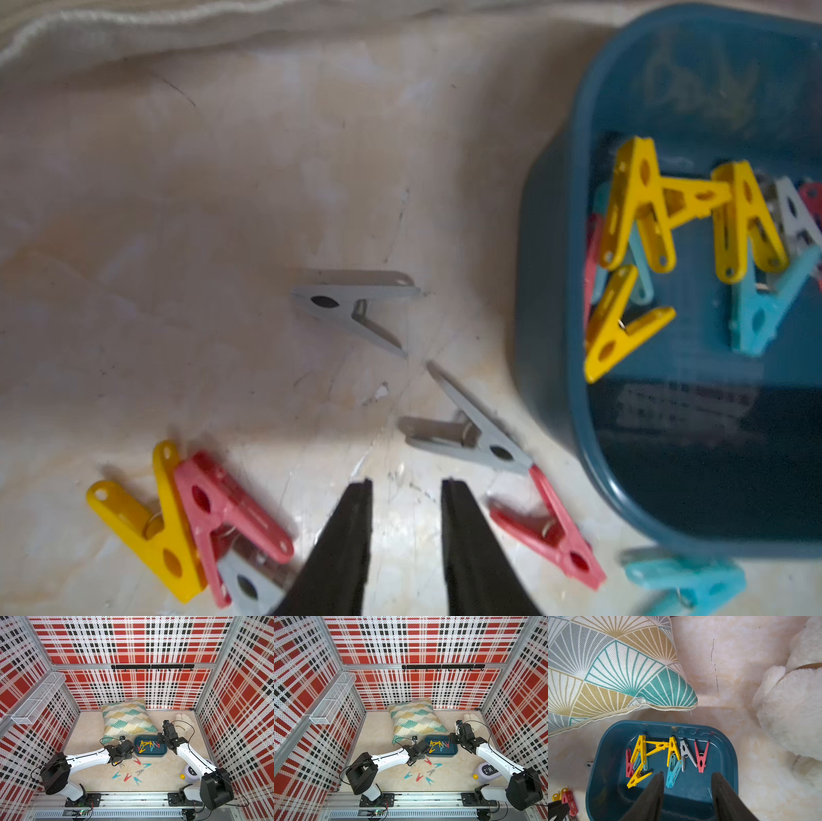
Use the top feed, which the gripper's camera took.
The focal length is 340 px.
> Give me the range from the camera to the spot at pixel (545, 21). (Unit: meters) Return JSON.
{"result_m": 0.181}
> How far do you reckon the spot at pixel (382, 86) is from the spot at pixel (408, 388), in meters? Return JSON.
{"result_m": 0.136}
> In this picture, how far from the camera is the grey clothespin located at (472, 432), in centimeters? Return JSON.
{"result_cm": 15.5}
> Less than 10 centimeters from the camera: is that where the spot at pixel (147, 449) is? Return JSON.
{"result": false}
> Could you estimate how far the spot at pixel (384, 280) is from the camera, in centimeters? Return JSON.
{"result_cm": 16.1}
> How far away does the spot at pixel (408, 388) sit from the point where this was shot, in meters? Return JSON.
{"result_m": 0.159}
